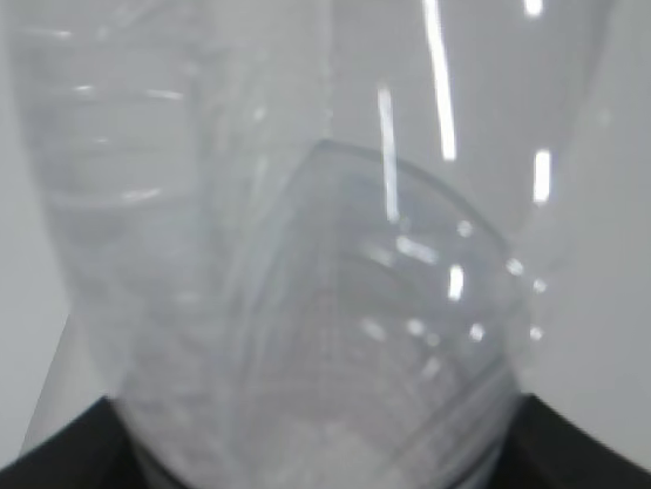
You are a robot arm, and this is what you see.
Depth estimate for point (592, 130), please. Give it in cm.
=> Somewhere near 41.7 centimetres.
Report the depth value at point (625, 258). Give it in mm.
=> It's roughly 402 millimetres from the lens.
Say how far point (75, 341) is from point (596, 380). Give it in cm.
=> Somewhere around 42.7 centimetres.
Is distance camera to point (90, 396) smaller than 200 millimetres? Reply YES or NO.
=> NO
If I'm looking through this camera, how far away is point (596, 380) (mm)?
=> Approximately 392 millimetres.
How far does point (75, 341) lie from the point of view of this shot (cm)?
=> 52.1 centimetres.
